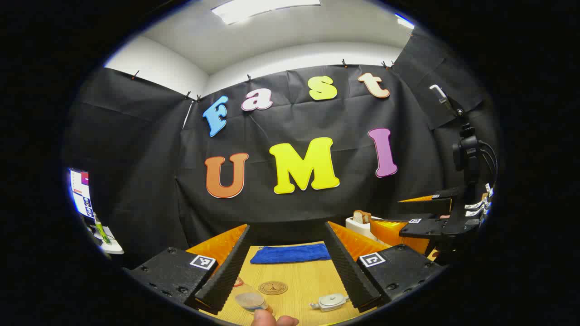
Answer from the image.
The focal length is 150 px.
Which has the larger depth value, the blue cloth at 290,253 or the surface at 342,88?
the surface at 342,88

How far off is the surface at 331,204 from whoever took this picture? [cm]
about 67.5cm

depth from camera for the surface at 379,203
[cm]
about 66.8cm

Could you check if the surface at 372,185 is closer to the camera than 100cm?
yes

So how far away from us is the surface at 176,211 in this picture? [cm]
about 69.2cm

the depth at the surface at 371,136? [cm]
about 69.8cm

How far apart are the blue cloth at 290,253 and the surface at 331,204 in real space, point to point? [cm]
about 34.3cm

